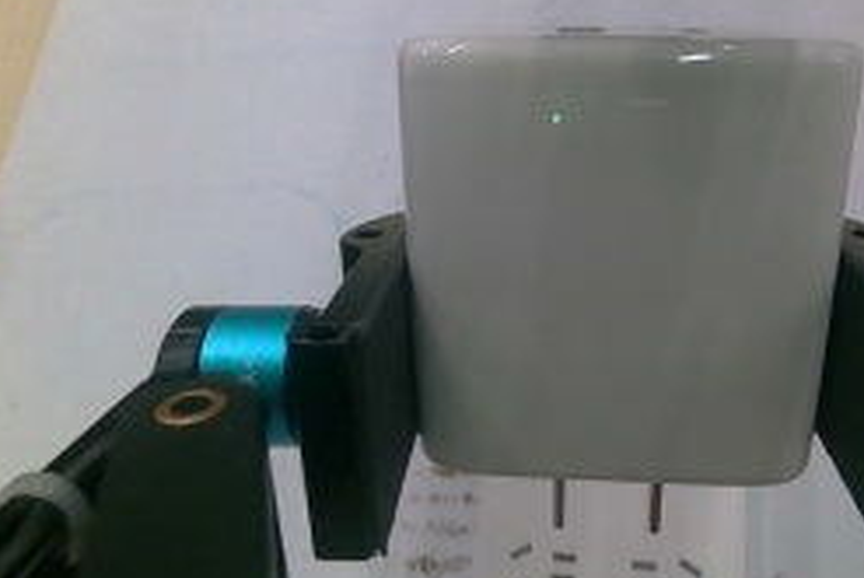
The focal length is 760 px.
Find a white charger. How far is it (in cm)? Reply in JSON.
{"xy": [627, 162], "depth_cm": 8.6}
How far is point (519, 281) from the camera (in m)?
0.09
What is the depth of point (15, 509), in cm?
6.5
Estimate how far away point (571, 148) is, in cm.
8.7
